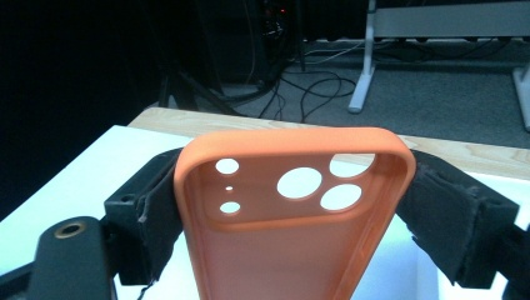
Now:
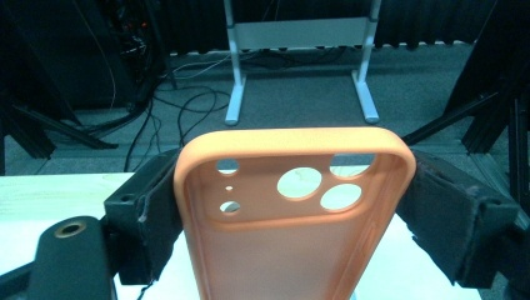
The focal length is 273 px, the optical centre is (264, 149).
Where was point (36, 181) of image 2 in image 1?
[218, 118]
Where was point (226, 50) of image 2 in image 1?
[357, 39]
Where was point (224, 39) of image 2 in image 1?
[357, 27]
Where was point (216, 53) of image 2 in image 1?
[345, 41]
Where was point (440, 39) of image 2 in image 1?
out of view
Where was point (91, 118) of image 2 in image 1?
[228, 90]
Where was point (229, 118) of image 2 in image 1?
[352, 105]
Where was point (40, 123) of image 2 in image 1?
[194, 88]
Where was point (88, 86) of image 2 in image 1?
[231, 62]
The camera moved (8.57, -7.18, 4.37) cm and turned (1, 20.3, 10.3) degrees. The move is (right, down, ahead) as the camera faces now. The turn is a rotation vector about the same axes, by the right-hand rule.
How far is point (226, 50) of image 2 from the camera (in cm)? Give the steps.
Same point in image 1: (357, 39)
Lens distortion: small
Without the rotation = (357, 39) rotated by (-1, -20.3, -10.3) degrees = (238, 43)
Parallax in x = 238 - 226 = 12 px
Pixels from centre = 238 - 264 = -26 px
Depth = (focal length × move right - pixels from centre × move ahead) / parallax = (273 × 8.57 - (-26) × 4.37) / 12 = (2339.61 - (-113.62)) / 12 = 2453.23 / 12 = 204.4 cm
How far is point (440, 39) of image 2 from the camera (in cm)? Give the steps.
Same point in image 1: out of view, so can't triangulate
Depth by eye ≈ 195.3 cm
